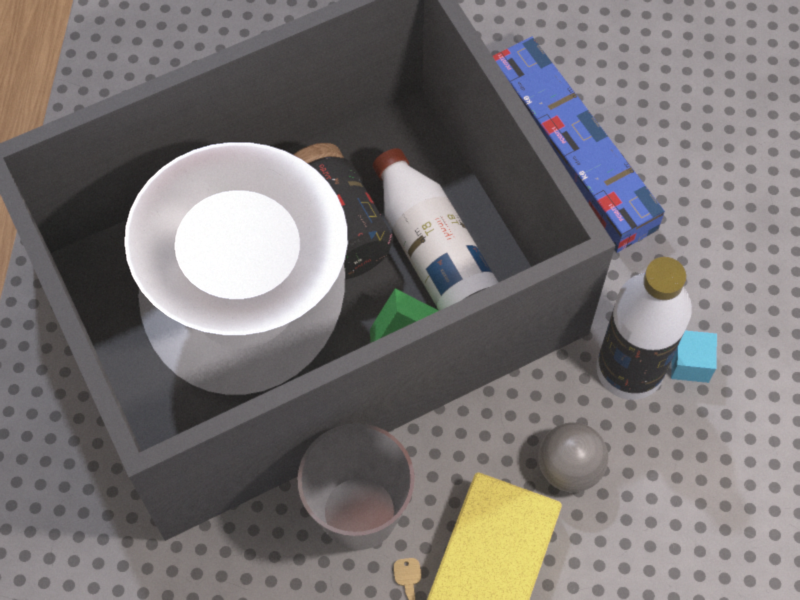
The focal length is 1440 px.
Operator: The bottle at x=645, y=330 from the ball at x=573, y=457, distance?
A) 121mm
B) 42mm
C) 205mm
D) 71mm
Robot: A) 121mm
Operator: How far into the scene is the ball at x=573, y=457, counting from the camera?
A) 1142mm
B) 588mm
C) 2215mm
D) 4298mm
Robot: A) 1142mm
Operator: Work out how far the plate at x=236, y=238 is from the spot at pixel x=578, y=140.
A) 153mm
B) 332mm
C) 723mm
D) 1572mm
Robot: B) 332mm
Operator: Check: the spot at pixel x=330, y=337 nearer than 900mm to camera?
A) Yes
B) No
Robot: B) No
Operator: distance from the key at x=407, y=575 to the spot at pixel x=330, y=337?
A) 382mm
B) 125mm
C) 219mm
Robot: C) 219mm
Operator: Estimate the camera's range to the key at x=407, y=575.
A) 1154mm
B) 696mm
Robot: A) 1154mm
